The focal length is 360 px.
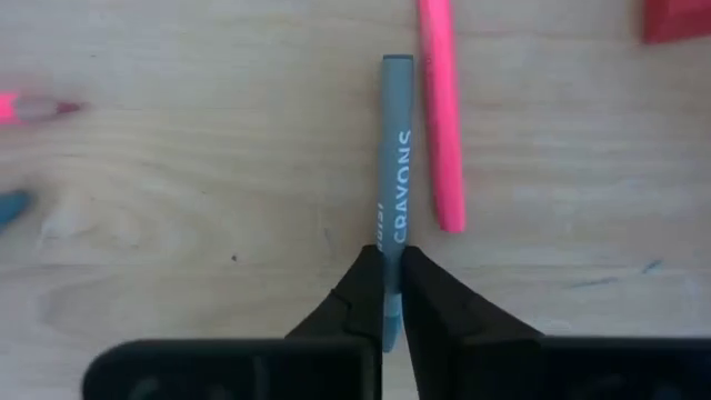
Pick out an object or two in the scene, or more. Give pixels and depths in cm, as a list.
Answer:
- pink pencil (441, 111): 9.3 cm
- grey crayon (394, 178): 9.2 cm

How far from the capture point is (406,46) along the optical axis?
0.297 ft

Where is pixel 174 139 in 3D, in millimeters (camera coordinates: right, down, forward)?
(-51, -18, 100)

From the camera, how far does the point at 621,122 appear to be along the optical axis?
96mm

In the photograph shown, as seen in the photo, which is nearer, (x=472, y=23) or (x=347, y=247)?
(x=472, y=23)

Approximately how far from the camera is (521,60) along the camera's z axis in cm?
9.1

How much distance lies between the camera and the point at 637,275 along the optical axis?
111 mm

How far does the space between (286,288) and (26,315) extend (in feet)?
0.294

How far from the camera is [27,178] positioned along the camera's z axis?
0.104 meters

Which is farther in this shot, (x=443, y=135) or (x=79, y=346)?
(x=79, y=346)

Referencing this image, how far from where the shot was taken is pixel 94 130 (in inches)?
3.90

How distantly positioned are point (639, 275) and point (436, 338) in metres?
0.085

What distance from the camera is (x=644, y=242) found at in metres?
0.108

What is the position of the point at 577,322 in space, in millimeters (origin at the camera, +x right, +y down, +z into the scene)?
(72, 39, 118)

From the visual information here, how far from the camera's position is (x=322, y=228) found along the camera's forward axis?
108 millimetres

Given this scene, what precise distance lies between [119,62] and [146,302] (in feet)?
0.243

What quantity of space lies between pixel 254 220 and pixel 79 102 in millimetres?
56
